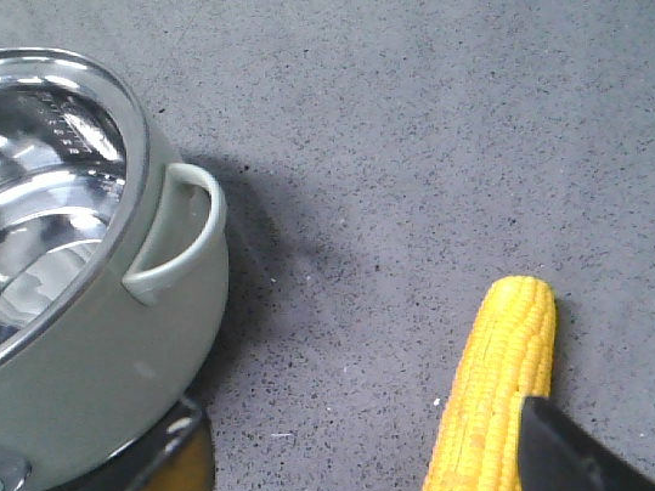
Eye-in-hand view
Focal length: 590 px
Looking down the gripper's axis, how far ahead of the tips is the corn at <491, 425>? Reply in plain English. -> 14.5 cm ahead.
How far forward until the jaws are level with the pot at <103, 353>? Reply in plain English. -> Estimated 15.6 cm.
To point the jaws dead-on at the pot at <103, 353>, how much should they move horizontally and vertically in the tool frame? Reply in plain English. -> The alignment correction needed for the pot at <103, 353> in the gripper's frame is 12.1 cm to the left and 6.2 cm down.
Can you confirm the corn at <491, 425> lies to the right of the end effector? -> yes
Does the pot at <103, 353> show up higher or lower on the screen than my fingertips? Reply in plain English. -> The pot at <103, 353> is higher in the frame.
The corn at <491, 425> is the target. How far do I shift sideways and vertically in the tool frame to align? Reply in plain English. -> It's 6.4 cm to the right and 9.7 cm down.
